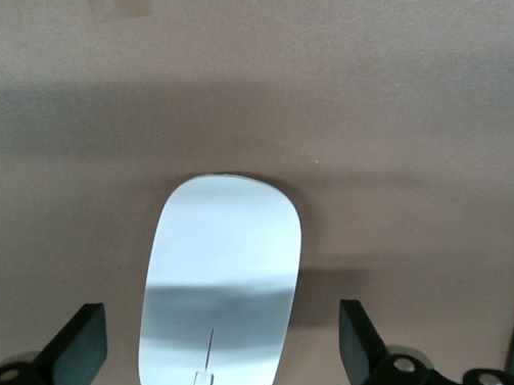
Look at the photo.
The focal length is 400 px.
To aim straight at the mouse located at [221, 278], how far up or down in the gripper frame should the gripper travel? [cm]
1.6cm up
